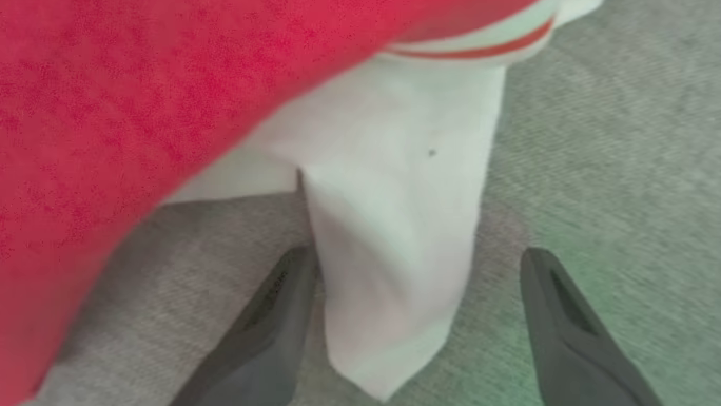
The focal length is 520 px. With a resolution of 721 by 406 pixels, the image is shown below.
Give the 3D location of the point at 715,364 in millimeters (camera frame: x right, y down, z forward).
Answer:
(82, 38, 114)

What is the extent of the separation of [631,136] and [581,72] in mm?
19

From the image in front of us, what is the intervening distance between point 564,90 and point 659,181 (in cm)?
3.0

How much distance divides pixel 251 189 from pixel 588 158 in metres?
0.072

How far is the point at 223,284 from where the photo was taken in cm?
10.9

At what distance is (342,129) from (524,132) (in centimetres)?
4.2

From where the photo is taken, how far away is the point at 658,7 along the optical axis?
11.2 centimetres

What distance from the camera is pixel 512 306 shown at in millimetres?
111

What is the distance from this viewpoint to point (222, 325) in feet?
0.358

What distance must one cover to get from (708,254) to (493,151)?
57 mm

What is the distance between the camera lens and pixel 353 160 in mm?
94

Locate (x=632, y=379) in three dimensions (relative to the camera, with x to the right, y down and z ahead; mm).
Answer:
(39, 25, 72)

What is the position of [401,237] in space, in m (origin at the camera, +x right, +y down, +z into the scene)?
(0.007, 0.006, 0.092)

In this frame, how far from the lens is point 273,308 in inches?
3.59

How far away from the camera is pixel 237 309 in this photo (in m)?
0.109

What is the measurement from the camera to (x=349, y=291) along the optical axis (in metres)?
0.097

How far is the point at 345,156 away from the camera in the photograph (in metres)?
0.094

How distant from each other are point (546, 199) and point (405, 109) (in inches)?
1.52
